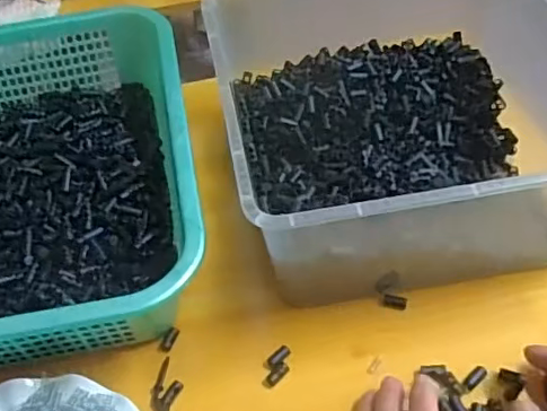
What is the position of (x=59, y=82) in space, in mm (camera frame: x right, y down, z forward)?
(-243, -139, 706)

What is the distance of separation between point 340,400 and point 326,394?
11mm

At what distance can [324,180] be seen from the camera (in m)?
0.549

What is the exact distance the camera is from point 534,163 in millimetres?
613

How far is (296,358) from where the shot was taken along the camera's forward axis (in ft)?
1.632

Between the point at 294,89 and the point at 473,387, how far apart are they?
311 mm

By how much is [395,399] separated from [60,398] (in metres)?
0.240

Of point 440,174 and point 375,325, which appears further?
point 440,174

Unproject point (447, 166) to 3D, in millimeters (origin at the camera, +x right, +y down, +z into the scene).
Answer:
(157, -36, 593)

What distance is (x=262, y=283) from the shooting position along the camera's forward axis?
0.534 meters

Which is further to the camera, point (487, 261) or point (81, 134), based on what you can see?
point (81, 134)

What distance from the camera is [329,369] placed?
0.490 m

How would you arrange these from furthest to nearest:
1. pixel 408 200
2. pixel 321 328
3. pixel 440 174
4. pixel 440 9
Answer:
1. pixel 440 9
2. pixel 440 174
3. pixel 321 328
4. pixel 408 200

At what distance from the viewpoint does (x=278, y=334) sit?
0.512 metres

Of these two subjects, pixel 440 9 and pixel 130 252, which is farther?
pixel 440 9

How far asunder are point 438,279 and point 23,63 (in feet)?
1.624

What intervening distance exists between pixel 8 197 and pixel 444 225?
372 millimetres

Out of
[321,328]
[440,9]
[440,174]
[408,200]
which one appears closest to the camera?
[408,200]

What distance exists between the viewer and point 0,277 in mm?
497

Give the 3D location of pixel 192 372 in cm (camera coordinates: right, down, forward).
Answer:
(-6.4, 12.9, 49.4)

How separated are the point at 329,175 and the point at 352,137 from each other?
5.7cm

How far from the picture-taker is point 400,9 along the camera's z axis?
0.670 metres

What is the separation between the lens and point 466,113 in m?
0.636
